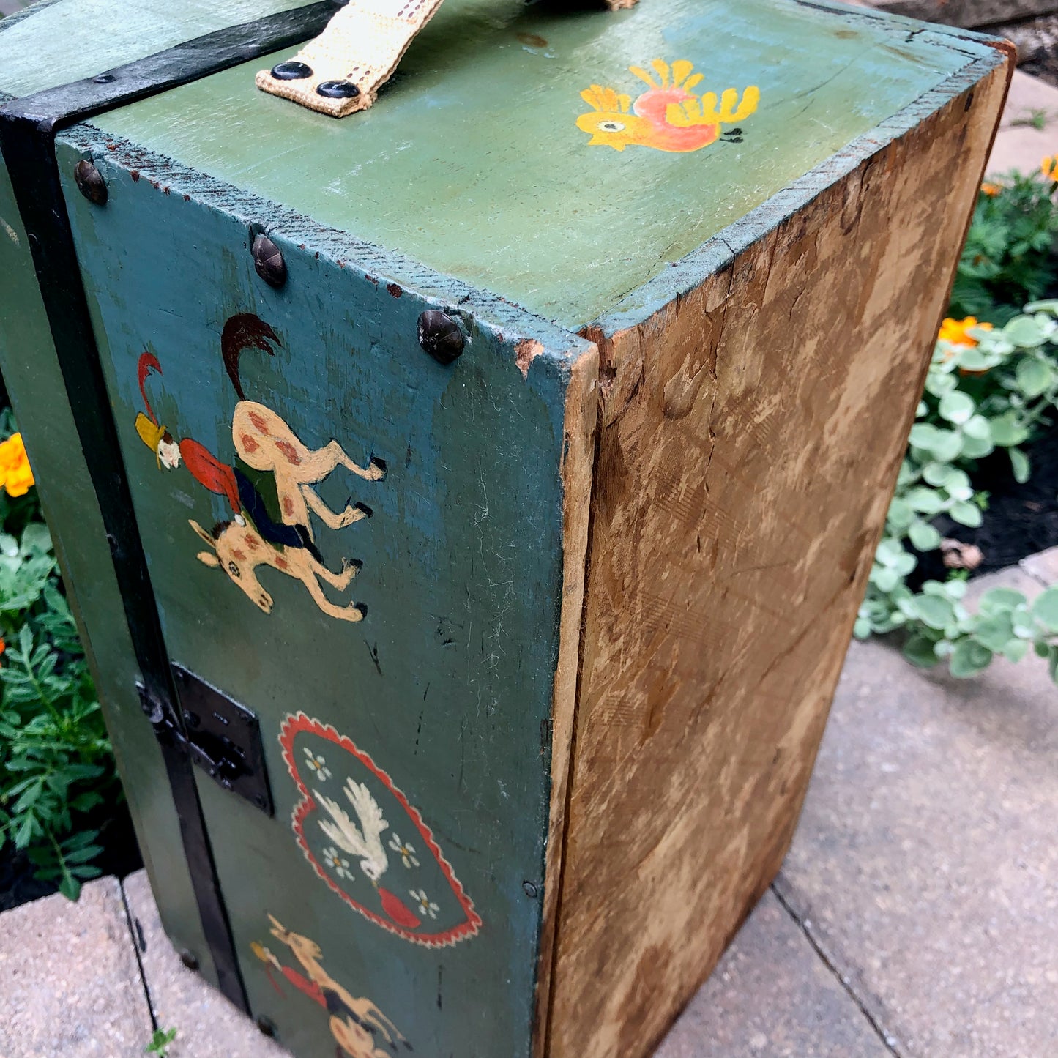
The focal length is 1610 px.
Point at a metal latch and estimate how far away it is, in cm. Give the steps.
Position in the image: (215, 736)
Endpoints: (140, 686), (272, 813)
Size in pixels = sqrt((272 - 140)^2 + (813 - 686)^2) = 183 px
Actual size ≈ 6.5 cm
Distance = focal length * actual size / size in pixels = 1610 * 6.5 / 183 = 57.2 cm
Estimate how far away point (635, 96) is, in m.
0.49
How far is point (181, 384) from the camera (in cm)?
47.3
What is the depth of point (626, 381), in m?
0.40
